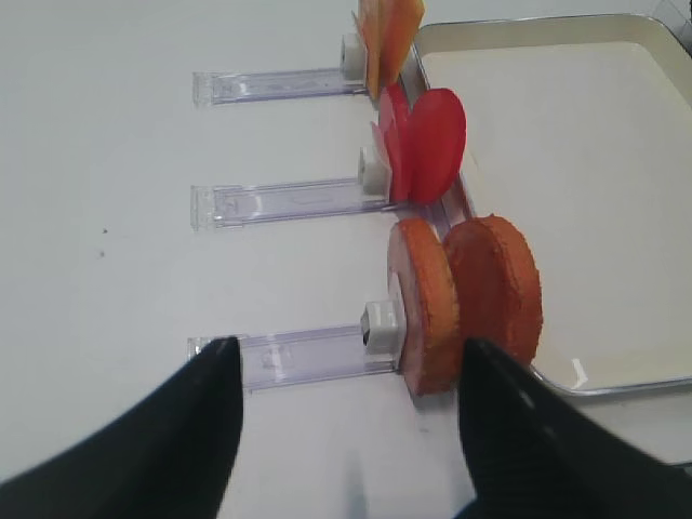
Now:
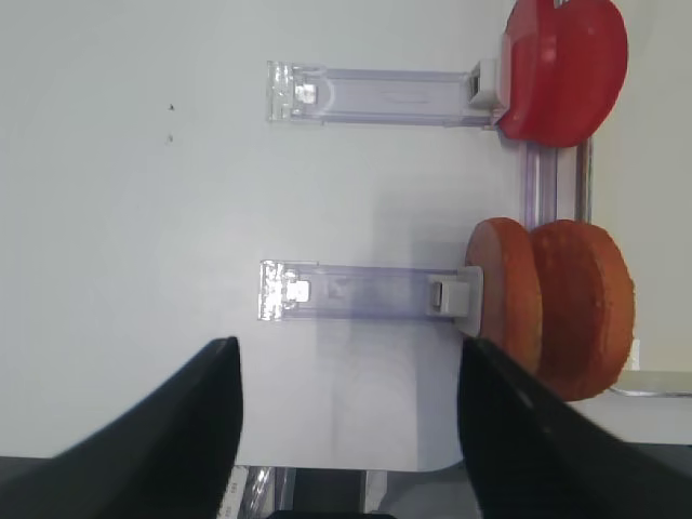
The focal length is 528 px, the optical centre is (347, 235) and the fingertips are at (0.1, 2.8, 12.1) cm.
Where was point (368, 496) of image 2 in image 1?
out of view
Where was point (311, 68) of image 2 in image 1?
[230, 188]
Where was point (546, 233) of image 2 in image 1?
[450, 237]
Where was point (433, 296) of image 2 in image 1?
[362, 330]
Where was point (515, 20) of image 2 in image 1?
[381, 120]
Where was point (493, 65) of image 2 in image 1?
[372, 147]
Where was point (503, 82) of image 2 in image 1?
[381, 154]
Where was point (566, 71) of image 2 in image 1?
[422, 137]
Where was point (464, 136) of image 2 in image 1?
[368, 220]
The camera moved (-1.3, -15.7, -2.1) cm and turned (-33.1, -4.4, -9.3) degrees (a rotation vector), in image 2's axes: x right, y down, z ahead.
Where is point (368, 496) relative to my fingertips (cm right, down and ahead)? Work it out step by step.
Same point in image 1: out of view, so can't triangulate
Depth ≈ 33.8 cm
Right of the camera = (x − centre x) × depth / focal length = (368 − 347) × 33.8 / 528 = 1.3 cm
Down from the camera = (y − centre y) × depth / focal length = (496 − 235) × 33.8 / 528 = 16.7 cm
Offset = (right, down, depth) − fingertips = (1.3, 16.7, 33.8) − (0.1, 2.8, 12.1) = (1.2, 13.9, 21.7) cm
Would the fingertips close on that exact spot? no
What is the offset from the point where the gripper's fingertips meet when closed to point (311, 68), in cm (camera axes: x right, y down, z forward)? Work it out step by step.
Same point in image 1: (230, 188)
Lens distortion: small
With the camera's turn undone = (230, 188) rotated by (33.1, 4.4, 9.3) degrees = (288, -198)
Shift in y = -198 − 68 = -266 px
Pixels from centre = -198 − 235 = -433 px
Depth = (focal length × move down − pixels from centre × move ahead) / shift = (528 × (-15.7) − (-433) × (-2.1)) / (-266) = (-8289.6 − 909.3) / (-266) = -9198.9 / (-266) = 34.6 cm
Right of the camera = (x − centre x) × depth / focal length = (311 − 347) × 34.6 / 528 = -2.4 cm
Down from the camera = (y − centre y) × depth / focal length = (68 − 235) × 34.6 / 528 = -10.9 cm
Offset = (right, down, depth) − fingertips = (-2.4, -10.9, 34.6) − (0.1, 2.8, 12.1) = (-2.5, -13.7, 22.5) cm
Would the fingertips close on that exact spot? no
